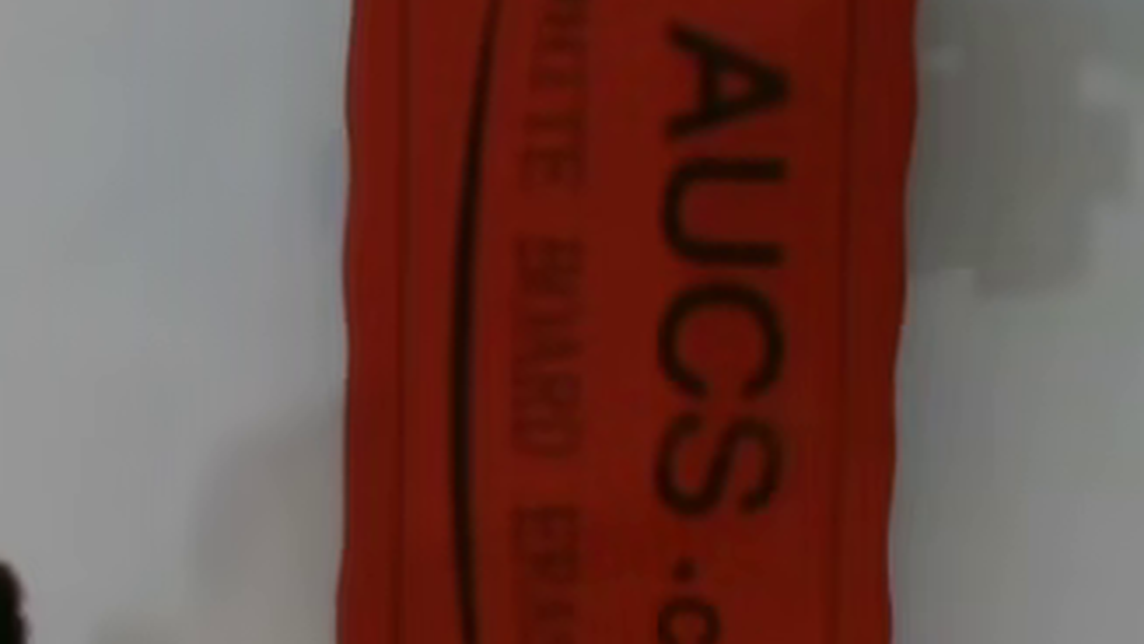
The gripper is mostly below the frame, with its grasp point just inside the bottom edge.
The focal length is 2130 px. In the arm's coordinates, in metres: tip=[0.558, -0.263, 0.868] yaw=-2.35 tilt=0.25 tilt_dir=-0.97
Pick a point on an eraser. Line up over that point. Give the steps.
Eraser: pixel (624, 327)
Where the gripper would land: (720, 245)
Gap right in the picture ≈ -0.011 m
Gap up in the picture ≈ -0.009 m
Picture right, in the arm's axes = (cos(yaw), sin(yaw)) = (cos(-2.35), sin(-2.35)) = (-0.703, -0.711)
Picture up, in the arm's axes = (-sin(yaw), cos(yaw)) = (0.711, -0.703)
Move = gap right × picture right + gap up × picture up = -0.011 × (-0.703, -0.711) + (-0.009) × (0.711, -0.703) = (0.001, 0.014) m
Target = tip + move = (0.558, -0.263) + (0.001, 0.014) = (0.559, -0.249) m
Length of the move = √(0.001² + 0.014²) = 0.014 m
Lined up to begin with (within 0.02 m)? 0.014 < 0.02, so yes
